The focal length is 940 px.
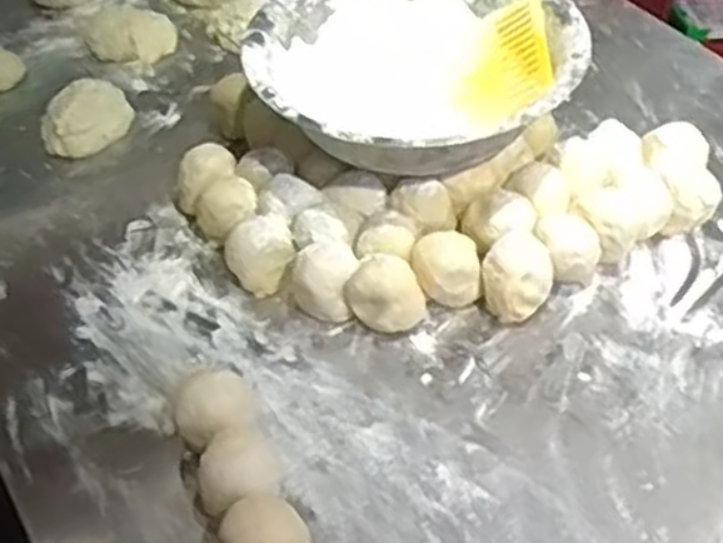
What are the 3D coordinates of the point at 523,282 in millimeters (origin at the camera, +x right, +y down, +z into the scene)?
(123, 8, 719)

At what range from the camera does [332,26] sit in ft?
2.863

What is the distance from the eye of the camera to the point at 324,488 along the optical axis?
2.086ft

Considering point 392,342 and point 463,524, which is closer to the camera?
point 463,524

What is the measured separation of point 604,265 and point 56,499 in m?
0.456

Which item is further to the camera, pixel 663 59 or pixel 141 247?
pixel 663 59

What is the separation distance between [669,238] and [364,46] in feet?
1.057

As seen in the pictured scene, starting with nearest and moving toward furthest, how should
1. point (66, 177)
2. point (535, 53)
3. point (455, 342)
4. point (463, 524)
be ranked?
point (463, 524) < point (455, 342) < point (535, 53) < point (66, 177)

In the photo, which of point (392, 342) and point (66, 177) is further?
point (66, 177)

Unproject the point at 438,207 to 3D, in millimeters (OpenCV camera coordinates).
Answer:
(63, -53, 769)

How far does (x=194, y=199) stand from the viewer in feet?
2.641

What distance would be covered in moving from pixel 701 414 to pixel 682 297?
0.112 m

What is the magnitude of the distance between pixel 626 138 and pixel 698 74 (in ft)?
0.689

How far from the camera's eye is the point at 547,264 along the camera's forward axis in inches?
28.80

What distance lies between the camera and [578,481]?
0.637 meters

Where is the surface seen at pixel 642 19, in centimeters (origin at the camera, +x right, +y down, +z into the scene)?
(31.1, -27.9, 105.1)

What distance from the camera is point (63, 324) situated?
74.4cm

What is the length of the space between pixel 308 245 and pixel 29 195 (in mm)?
315

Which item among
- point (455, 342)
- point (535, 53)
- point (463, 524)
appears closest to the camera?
point (463, 524)

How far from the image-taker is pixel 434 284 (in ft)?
2.389

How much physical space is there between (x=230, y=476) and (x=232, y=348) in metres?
0.150

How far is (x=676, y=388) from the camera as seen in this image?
2.269 feet

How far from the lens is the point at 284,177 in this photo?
780mm
